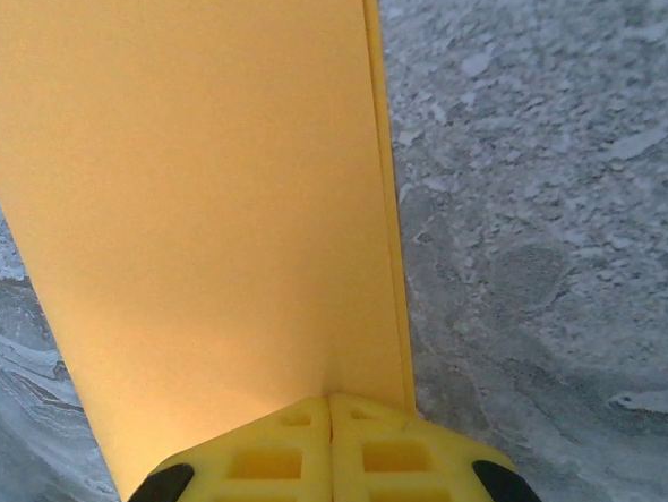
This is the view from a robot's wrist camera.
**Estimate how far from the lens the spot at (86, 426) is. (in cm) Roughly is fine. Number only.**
14

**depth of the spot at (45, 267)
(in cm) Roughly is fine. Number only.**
11

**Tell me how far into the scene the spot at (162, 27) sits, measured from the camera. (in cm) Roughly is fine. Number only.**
8

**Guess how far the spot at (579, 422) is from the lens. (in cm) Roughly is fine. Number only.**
7

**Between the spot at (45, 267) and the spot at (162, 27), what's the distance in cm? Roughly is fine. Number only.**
7

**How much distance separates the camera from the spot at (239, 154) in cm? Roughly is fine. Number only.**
8

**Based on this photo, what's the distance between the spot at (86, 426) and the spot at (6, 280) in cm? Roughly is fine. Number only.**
5

